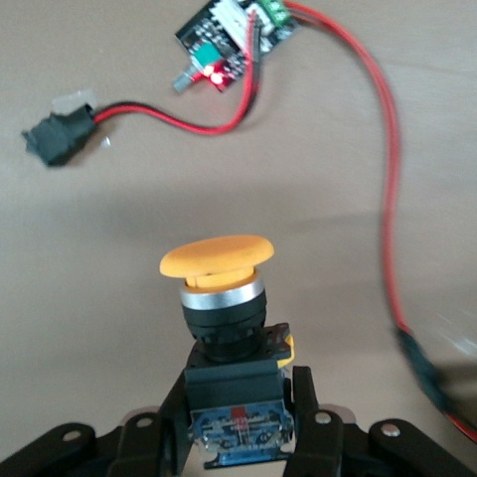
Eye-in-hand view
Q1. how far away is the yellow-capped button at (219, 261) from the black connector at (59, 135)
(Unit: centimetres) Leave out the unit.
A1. 12.7

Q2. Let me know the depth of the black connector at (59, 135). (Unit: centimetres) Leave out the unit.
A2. 19.4

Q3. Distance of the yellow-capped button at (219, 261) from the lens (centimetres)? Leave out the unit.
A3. 12.9

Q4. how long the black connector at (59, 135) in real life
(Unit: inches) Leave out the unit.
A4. 1.4

